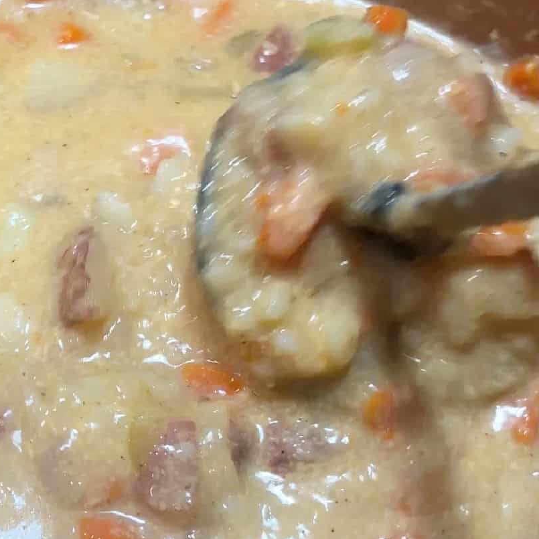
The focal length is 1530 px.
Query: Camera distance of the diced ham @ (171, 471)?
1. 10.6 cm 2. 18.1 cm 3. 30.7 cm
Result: 3. 30.7 cm
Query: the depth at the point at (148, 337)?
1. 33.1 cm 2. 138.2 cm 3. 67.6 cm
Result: 1. 33.1 cm
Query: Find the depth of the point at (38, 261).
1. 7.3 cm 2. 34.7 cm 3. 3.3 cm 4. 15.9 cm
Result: 2. 34.7 cm
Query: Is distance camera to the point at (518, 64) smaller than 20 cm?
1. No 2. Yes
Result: 1. No
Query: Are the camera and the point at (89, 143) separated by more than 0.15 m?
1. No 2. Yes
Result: 2. Yes
